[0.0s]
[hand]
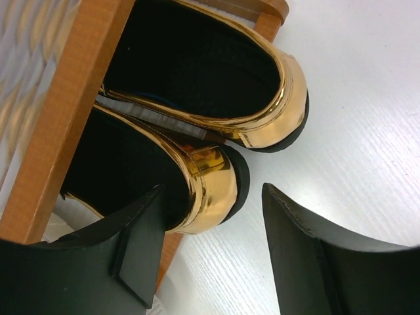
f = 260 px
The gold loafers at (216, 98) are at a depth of 19.9 centimeters.
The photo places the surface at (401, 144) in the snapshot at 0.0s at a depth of 22.2 centimeters.
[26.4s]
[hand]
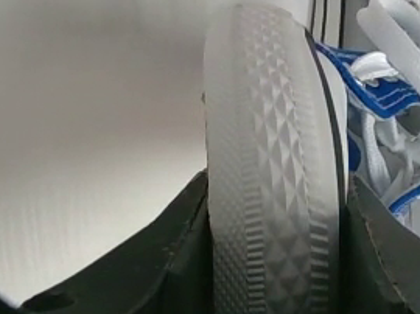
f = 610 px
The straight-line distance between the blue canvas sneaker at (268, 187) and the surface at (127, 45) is 18.1 centimeters.
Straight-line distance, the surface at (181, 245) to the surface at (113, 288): 1.9 centimeters.
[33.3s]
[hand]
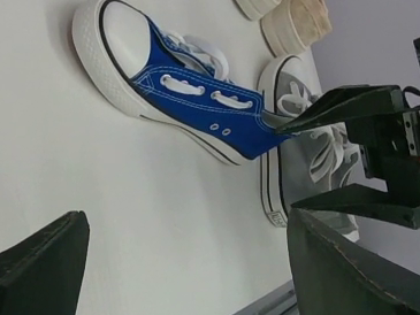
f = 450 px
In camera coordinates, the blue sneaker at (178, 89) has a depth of 37.3 centimeters.
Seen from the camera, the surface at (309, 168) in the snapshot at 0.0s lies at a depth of 23.9 centimeters.
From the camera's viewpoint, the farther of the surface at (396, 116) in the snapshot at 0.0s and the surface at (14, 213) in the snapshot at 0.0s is the surface at (396, 116) in the snapshot at 0.0s.
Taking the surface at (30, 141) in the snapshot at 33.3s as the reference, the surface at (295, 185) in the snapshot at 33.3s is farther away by 24.2 centimeters.
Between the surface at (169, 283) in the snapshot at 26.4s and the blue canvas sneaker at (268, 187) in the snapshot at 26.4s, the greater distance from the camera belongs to the blue canvas sneaker at (268, 187) in the snapshot at 26.4s.
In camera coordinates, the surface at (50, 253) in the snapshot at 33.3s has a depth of 10.9 centimeters.
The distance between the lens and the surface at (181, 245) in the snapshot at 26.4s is 10.0 centimeters.
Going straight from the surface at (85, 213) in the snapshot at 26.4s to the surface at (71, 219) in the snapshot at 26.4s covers 0.8 centimeters.
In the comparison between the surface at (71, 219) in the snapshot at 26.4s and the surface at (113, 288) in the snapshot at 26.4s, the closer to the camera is the surface at (113, 288) in the snapshot at 26.4s.
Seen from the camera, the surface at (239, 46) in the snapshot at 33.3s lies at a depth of 60.0 centimeters.
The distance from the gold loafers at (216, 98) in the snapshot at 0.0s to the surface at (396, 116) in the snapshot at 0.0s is 16.0 centimeters.
